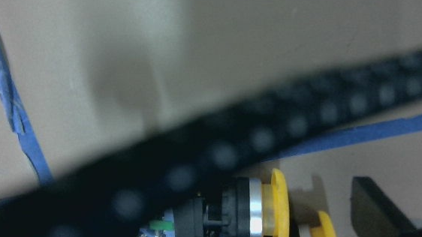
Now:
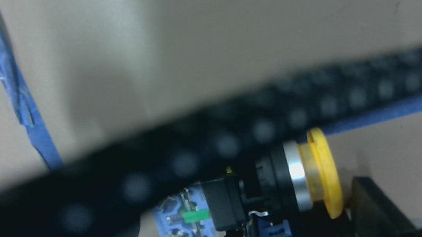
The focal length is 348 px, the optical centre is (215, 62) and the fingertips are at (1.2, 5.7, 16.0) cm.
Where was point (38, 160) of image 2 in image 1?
[27, 164]
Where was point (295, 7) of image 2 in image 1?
[257, 43]
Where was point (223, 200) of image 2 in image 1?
[188, 219]
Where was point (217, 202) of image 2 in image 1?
[182, 220]
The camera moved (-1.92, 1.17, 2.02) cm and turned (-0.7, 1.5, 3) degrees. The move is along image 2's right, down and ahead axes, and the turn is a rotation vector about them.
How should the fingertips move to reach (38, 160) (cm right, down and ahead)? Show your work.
In image 1: (27, 164)
Lens distortion: small
With the camera's turn undone = (27, 164) rotated by (0.7, -1.5, -3) degrees = (21, 171)
Parallax in x = 21 - 38 = -17 px
Pixels from centre = 21 - 215 = -194 px
Depth = (focal length * move right - pixels from centre * move ahead) / parallax = (348 * (-1.92) - (-194) * 2.02) / (-17) = (-668.16 - (-391.88)) / (-17) = -276.28 / (-17) = 16.3 cm
Right of the camera = (x - centre x) * depth / focal length = (38 - 215) * 16.3 / 348 = -8.3 cm
Down from the camera = (y - centre y) * depth / focal length = (160 - 62) * 16.3 / 348 = 4.6 cm
Offset = (right, down, depth) - fingertips = (-8.3, 4.6, 16.3) - (1.2, 5.7, 16.0) = (-9.5, -1.1, 0.3) cm
Between the fingers? no
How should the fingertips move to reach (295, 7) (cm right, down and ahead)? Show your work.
In image 1: (257, 43)
Lens distortion: small
With the camera's turn undone = (257, 43) rotated by (0.7, -1.5, -3) degrees = (247, 37)
Parallax in x = 247 - 295 = -48 px
Pixels from centre = 247 - 215 = 32 px
Depth = (focal length * move right - pixels from centre * move ahead) / parallax = (348 * (-1.92) - 32 * 2.02) / (-48) = (-668.16 - 64.64) / (-48) = -732.8 / (-48) = 15.3 cm
Right of the camera = (x - centre x) * depth / focal length = (295 - 215) * 15.3 / 348 = 3.5 cm
Down from the camera = (y - centre y) * depth / focal length = (7 - 62) * 15.3 / 348 = -2.4 cm
Offset = (right, down, depth) - fingertips = (3.5, -2.4, 15.3) - (1.2, 5.7, 16.0) = (2.3, -8.1, -0.7) cm
Between the fingers? no
